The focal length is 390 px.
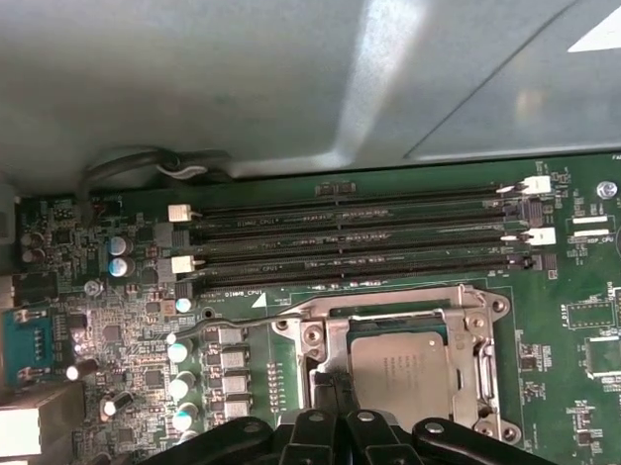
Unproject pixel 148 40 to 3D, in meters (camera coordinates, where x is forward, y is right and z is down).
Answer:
(0.067, -0.028, -0.033)

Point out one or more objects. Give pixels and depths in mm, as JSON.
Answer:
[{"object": "cpu cover", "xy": [483, 357], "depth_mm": 163}, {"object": "thin metal rod", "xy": [250, 323], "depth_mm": 168}, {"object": "motherboard", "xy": [575, 388], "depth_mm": 169}]

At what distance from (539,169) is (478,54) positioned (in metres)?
0.123

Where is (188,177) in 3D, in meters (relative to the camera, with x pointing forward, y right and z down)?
(0.154, -0.048, -0.022)

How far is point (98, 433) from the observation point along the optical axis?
16.9 centimetres

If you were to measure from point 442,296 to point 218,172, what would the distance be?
0.111 metres

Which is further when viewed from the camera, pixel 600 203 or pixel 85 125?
pixel 600 203

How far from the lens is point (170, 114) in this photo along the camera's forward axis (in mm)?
103

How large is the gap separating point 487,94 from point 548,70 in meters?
0.014

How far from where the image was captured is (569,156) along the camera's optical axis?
173mm

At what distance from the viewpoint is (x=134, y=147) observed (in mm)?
128

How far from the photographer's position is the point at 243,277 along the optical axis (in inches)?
6.68

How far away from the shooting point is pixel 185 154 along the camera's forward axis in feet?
0.472

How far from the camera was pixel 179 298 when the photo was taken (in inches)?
5.96

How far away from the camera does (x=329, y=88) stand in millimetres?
93

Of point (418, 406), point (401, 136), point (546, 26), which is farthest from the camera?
point (418, 406)

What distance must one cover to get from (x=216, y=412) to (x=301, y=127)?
126 millimetres

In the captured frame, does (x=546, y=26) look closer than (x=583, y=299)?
Yes
